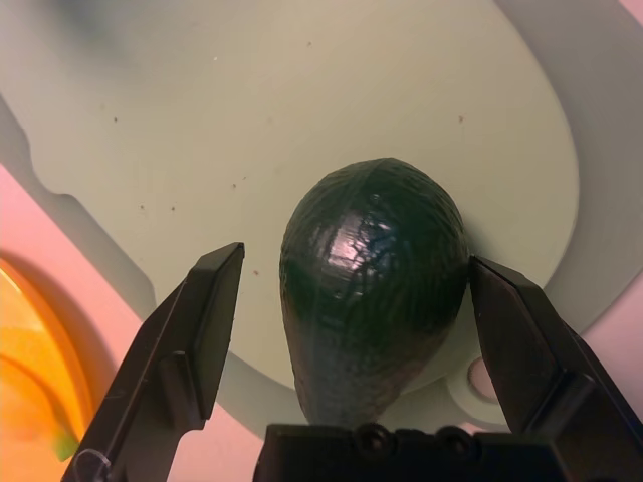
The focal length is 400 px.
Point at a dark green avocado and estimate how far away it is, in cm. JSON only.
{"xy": [376, 253], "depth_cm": 9.6}
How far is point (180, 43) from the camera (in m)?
0.17
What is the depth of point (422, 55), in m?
0.14
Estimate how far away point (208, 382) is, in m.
0.09
